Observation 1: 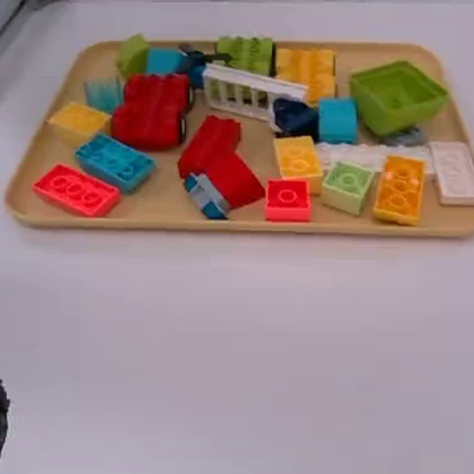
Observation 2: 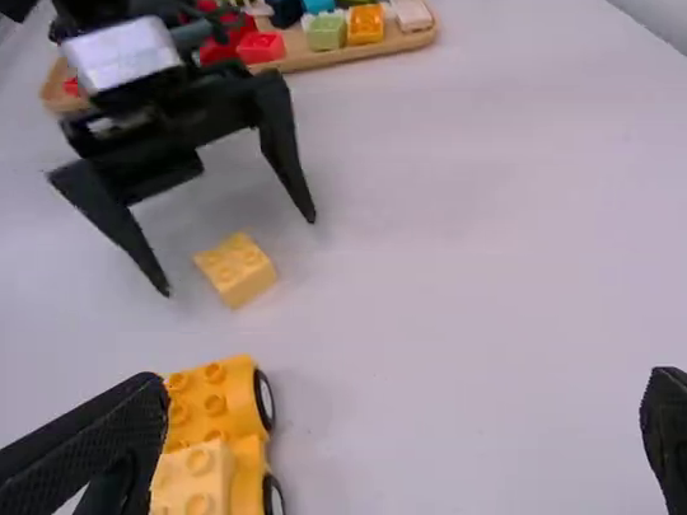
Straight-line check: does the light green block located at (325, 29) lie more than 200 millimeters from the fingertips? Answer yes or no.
yes
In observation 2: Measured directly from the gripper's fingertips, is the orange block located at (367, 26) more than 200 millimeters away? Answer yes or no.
yes
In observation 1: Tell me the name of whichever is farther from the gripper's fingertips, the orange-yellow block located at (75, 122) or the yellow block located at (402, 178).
orange-yellow block
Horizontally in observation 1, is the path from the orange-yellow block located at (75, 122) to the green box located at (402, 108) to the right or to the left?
right
